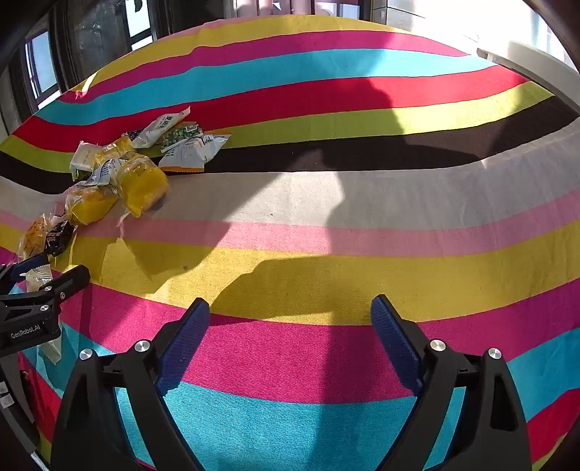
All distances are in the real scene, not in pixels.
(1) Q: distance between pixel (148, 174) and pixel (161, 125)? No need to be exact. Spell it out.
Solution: one hundred twenty-six millimetres
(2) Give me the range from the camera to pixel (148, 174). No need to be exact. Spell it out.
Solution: one hundred fifty millimetres
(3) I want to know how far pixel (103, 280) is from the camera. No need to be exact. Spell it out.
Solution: one hundred twenty-six millimetres
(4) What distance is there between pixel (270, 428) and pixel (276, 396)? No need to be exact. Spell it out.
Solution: eighteen millimetres
